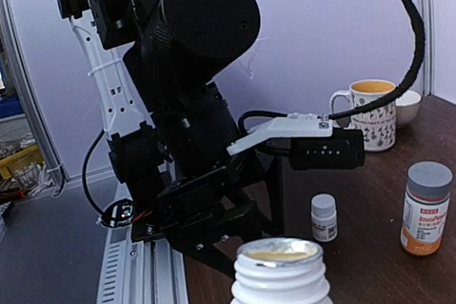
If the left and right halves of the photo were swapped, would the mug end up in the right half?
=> No
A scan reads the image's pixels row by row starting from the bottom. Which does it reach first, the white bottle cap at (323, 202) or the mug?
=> The white bottle cap
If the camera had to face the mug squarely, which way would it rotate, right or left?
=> Right
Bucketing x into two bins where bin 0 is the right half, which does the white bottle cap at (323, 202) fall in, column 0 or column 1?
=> Column 0
